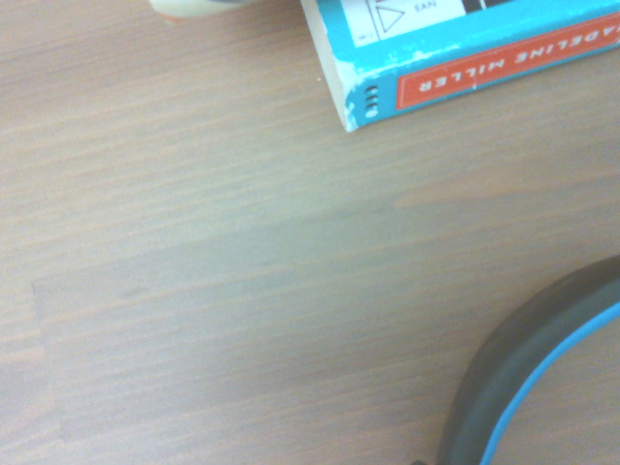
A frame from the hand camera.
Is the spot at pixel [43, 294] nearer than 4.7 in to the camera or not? nope
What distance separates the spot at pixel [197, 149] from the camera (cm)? 17.7 cm
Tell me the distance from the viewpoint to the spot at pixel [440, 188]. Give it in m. 0.172 m
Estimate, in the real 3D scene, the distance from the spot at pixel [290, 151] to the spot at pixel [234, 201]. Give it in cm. 2.2 cm
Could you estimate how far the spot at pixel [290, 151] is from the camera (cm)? 17.6 cm
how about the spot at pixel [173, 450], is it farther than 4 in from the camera yep
